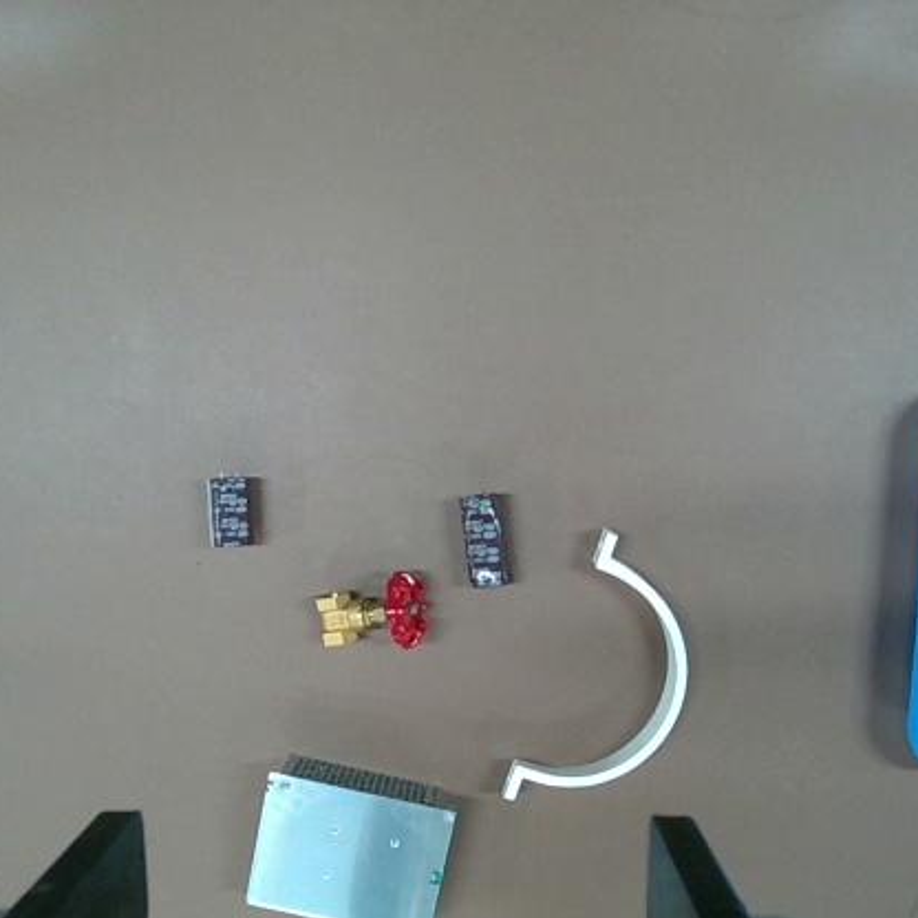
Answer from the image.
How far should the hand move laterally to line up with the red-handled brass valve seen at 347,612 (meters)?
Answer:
left: 0.060 m
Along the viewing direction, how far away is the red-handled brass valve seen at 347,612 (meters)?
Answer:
0.578 m
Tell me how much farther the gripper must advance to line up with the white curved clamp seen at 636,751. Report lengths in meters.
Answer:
0.411 m
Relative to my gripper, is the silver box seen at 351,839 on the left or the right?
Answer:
left
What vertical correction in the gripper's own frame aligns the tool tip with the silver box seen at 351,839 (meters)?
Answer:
down: 0.178 m
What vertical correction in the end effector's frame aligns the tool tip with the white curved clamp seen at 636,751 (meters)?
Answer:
down: 0.119 m
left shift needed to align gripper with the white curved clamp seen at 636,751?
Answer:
no
